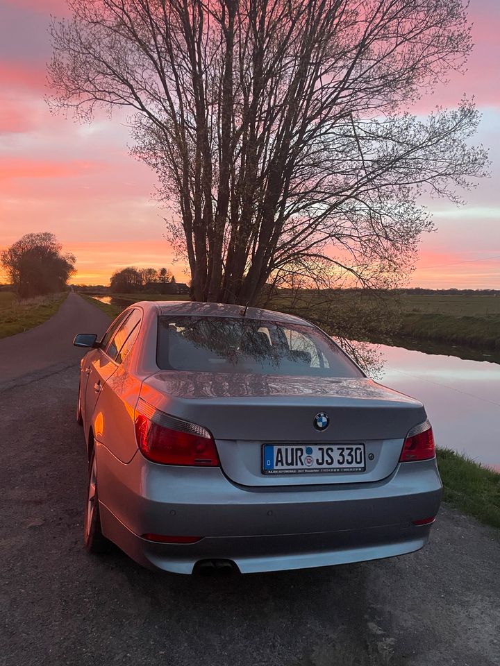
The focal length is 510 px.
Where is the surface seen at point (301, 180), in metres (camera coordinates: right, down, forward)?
(1.10, -3.30, 11.14)

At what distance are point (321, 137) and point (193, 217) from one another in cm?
341

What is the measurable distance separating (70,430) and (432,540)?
168 inches

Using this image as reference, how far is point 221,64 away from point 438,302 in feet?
176

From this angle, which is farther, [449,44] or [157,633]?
[449,44]

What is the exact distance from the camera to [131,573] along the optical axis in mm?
3076

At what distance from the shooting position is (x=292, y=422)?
2535mm

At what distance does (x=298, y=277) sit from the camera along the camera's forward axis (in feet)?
39.2

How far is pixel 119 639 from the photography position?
244cm

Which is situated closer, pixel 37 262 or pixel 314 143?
pixel 314 143

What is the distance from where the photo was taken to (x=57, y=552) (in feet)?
10.7

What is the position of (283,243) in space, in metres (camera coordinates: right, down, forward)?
(0.76, -2.00, 11.54)

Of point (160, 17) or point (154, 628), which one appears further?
point (160, 17)

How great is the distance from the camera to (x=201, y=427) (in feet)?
8.00

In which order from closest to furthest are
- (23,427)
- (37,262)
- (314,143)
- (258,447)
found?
1. (258,447)
2. (23,427)
3. (314,143)
4. (37,262)

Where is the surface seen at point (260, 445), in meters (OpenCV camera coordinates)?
(0.05, 0.55, 2.49)

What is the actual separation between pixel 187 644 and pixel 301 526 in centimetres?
77

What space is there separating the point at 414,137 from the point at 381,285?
10.4 feet

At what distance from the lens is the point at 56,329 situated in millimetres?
23078

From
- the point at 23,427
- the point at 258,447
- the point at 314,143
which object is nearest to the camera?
the point at 258,447

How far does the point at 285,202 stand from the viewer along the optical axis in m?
11.1

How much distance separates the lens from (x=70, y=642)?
241 cm

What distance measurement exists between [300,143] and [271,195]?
1.25 m
